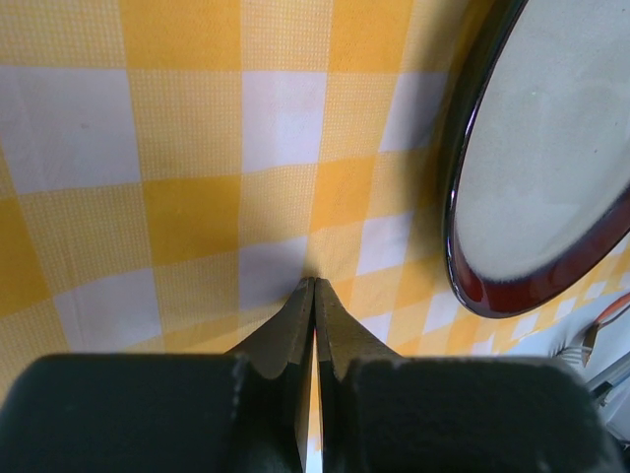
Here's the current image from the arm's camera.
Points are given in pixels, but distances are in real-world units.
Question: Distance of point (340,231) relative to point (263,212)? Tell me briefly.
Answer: The distance of point (263,212) from point (340,231) is about 0.03 m.

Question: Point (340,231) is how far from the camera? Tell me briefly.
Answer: Along the camera's viewing axis, point (340,231) is 0.14 m out.

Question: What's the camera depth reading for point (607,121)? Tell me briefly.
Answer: Point (607,121) is at a depth of 0.18 m.

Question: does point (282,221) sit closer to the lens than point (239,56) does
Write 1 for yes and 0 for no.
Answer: 0

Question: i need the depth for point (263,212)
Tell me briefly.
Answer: Point (263,212) appears at a camera distance of 0.12 m.

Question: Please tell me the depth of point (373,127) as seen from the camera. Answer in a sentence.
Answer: In this image, the depth of point (373,127) is roughly 0.12 m.

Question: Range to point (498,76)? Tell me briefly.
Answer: Point (498,76) lies at roughly 0.13 m from the camera.

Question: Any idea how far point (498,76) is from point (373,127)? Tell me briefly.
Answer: Point (498,76) and point (373,127) sit about 0.05 m from each other.

